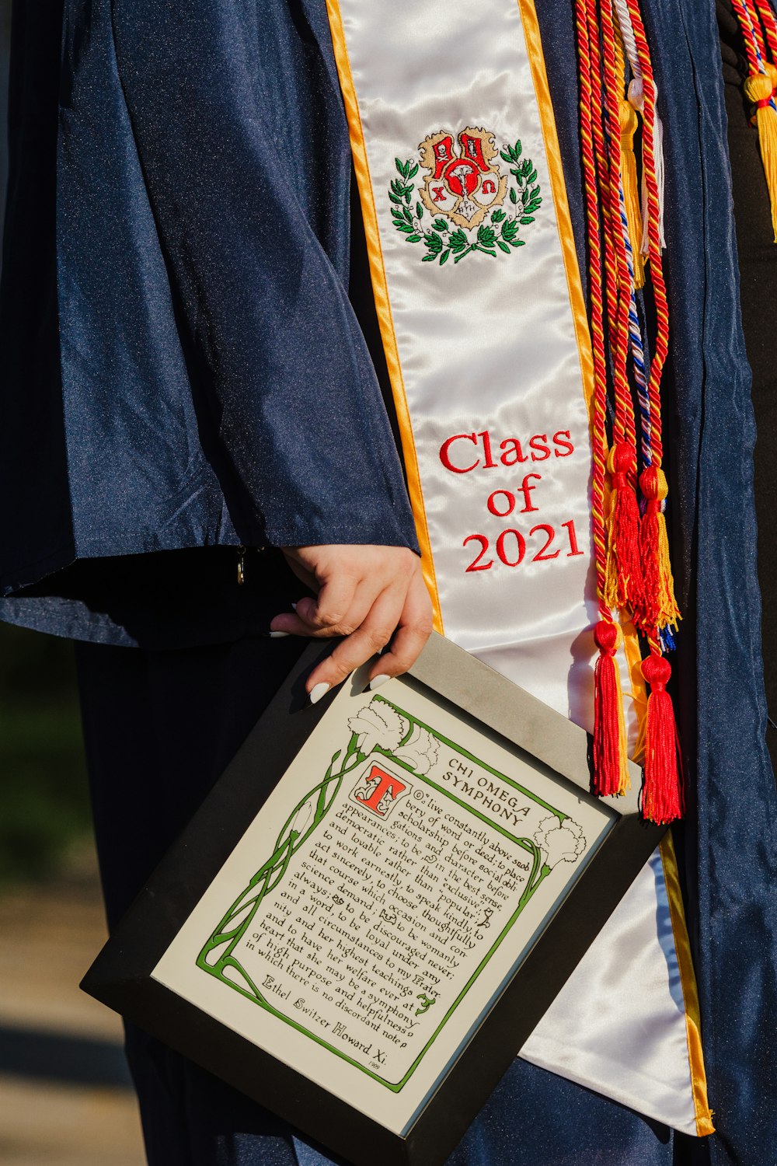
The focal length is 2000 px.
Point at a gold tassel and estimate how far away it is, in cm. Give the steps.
Position in the image: (632, 191)
Opposite edges: (625, 98), (639, 287)
Span in the image = √((639 − 625)² + (287 − 98)²) = 190 px
Physical span ≈ 12.3 cm
Depth = focal length × physical span / span in the image = 2000 × 12.3 / 190 = 129.5 cm
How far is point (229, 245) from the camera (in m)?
1.208
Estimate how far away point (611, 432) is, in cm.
131.6
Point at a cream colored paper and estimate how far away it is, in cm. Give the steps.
Position in the image: (384, 898)
Opposite edges: (265, 1045), (506, 751)
Span in the image = √((506 − 265)² + (1045 − 751)²) = 380 px
Physical span ≈ 23.7 cm
Depth = focal length × physical span / span in the image = 2000 × 23.7 / 380 = 124.7 cm
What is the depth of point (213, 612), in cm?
130.5
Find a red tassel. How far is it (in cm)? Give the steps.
Position in the image: (608, 715)
Opposite edges: (604, 619), (611, 794)
Span in the image = √((611 − 604)² + (794 − 619)²) = 175 px
Physical span ≈ 11.0 cm
Depth = focal length × physical span / span in the image = 2000 × 11.0 / 175 = 125.7 cm
